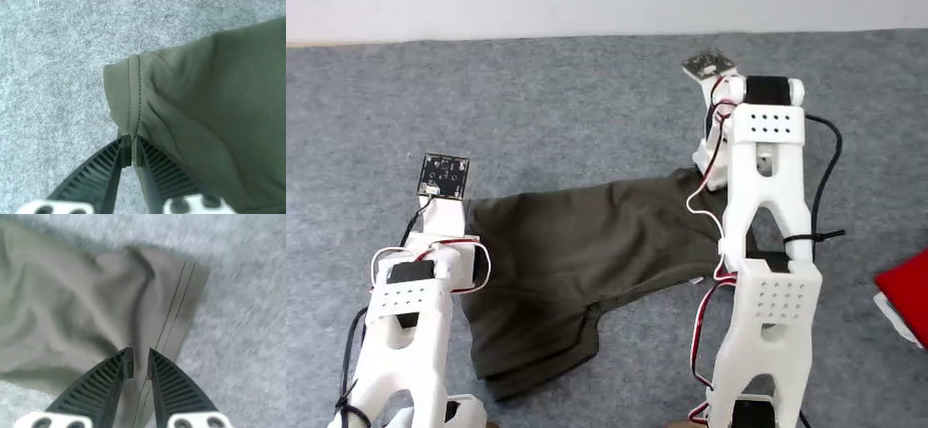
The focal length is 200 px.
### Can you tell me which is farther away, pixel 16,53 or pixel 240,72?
Of the two, pixel 16,53 and pixel 240,72, the farther is pixel 16,53.

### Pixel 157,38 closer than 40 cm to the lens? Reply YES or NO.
YES

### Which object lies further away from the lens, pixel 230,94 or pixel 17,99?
Between pixel 230,94 and pixel 17,99, the one lying at greater depth is pixel 17,99.

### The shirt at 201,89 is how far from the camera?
Relative to the camera, the shirt at 201,89 sits at a depth of 14.5 cm.

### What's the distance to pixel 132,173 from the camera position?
Seen from the camera, pixel 132,173 lies at a depth of 15.7 cm.

